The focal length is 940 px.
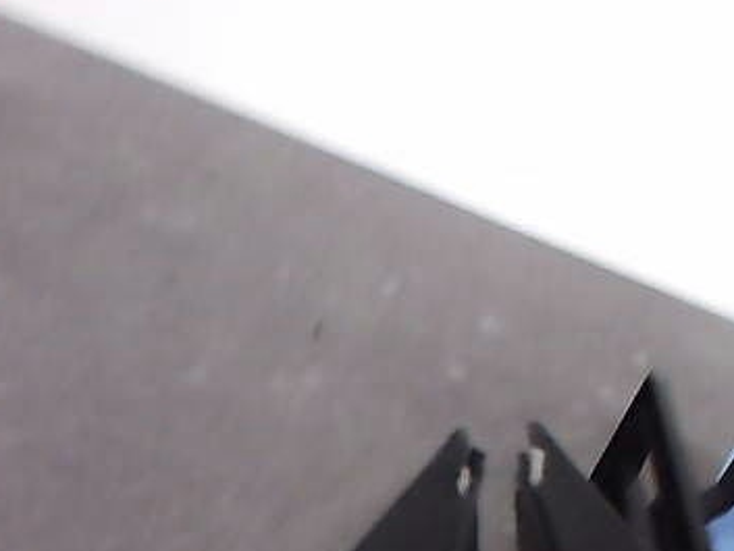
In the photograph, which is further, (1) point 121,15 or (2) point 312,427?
(1) point 121,15

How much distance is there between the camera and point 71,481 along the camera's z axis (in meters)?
0.348

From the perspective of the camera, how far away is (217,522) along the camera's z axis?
1.156 ft

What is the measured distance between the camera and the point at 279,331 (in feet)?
1.599

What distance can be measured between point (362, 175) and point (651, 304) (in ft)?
0.831

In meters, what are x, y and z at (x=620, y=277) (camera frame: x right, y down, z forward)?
(0.209, 0.002, 0.764)

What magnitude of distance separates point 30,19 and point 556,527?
0.764 meters

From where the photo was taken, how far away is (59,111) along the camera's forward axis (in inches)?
25.20

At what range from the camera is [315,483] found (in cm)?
39.0

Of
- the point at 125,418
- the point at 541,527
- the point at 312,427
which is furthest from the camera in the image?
the point at 312,427

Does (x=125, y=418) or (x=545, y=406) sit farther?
(x=545, y=406)

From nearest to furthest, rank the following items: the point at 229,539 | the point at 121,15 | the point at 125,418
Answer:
the point at 229,539 → the point at 125,418 → the point at 121,15

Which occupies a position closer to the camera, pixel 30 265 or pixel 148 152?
pixel 30 265

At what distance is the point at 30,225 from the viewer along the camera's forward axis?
49.5cm

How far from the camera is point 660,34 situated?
0.670 m

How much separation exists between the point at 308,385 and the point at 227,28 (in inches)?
15.18

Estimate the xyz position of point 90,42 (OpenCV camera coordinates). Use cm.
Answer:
(-21.3, -18.2, 76.9)

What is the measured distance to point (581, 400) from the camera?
53.9 cm

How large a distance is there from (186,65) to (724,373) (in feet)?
1.554

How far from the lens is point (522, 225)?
0.764m

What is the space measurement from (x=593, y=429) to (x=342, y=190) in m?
0.281

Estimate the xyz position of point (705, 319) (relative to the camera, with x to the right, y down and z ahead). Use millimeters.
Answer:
(278, 37, 753)

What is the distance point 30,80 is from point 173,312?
287mm
